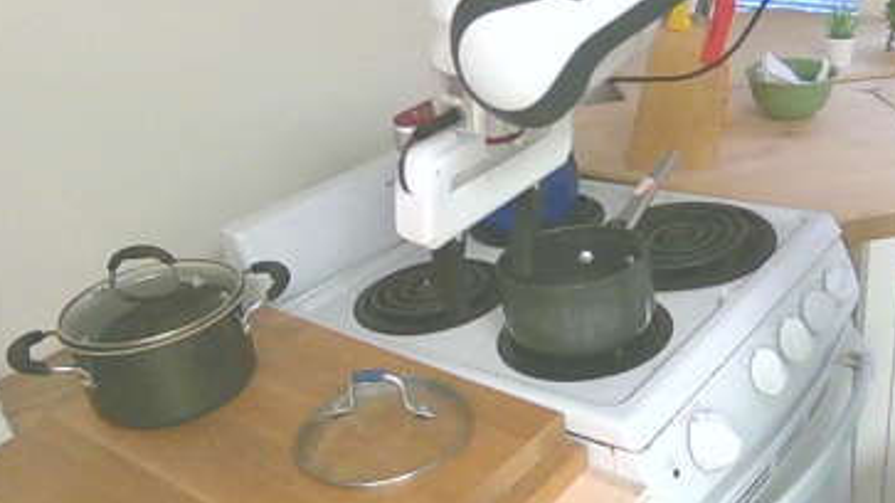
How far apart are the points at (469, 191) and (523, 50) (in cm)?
19.5
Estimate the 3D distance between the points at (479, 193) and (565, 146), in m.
0.122
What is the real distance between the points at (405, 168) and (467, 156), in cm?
5.5
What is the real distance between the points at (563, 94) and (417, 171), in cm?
16.5
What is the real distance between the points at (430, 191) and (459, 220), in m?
0.050
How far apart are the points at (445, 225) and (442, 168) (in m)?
0.048
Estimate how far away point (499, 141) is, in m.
0.782
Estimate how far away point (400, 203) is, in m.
0.755
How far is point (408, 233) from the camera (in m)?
0.761
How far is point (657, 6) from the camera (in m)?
0.582
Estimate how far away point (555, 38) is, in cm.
60.5
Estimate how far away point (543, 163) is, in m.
0.860
